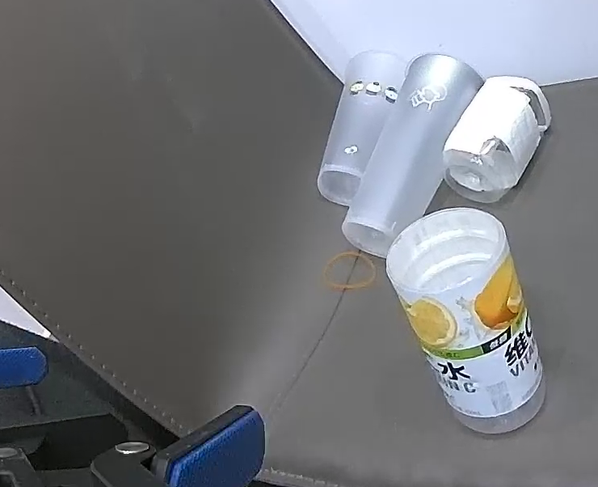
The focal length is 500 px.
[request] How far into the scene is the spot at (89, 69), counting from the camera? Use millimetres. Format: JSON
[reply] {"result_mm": 379}
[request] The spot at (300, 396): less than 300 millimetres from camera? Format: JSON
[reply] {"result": false}
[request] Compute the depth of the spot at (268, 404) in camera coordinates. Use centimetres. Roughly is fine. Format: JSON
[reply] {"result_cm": 43}
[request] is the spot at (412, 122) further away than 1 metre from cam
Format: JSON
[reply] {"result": false}
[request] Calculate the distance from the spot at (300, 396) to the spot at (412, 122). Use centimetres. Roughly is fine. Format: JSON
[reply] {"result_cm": 28}
